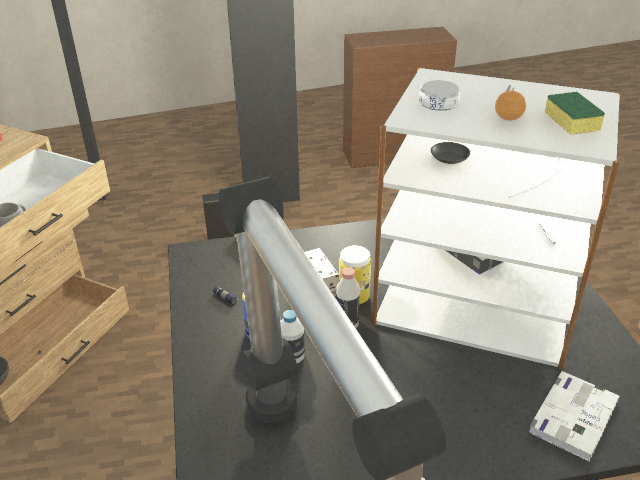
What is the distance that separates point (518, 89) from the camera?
1559 millimetres

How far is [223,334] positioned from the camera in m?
1.72

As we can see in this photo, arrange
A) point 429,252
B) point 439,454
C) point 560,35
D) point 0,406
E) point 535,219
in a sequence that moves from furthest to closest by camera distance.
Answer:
point 560,35, point 0,406, point 429,252, point 535,219, point 439,454

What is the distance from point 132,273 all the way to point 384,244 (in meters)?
1.52

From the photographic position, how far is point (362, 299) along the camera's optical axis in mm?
1788

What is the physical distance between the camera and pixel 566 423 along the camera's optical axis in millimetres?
1460

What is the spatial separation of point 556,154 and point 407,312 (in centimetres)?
59.4

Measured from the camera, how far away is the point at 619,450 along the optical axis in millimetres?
1431

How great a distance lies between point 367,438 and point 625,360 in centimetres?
98.2

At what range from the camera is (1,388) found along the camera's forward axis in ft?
8.40

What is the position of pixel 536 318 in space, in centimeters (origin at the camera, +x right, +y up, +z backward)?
(53.4, -19.4, -173.5)

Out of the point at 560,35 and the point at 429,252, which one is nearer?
the point at 429,252

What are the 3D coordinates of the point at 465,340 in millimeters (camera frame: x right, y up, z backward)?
(347, -239, -1676)

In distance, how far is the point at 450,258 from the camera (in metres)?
1.72

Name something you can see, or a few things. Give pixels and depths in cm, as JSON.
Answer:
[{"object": "bottle", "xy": [349, 295], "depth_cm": 165.6}, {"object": "bowl", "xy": [450, 152], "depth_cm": 159.4}]

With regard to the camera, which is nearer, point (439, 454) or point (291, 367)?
point (439, 454)

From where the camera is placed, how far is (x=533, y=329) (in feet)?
5.59

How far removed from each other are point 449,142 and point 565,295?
43.7 cm
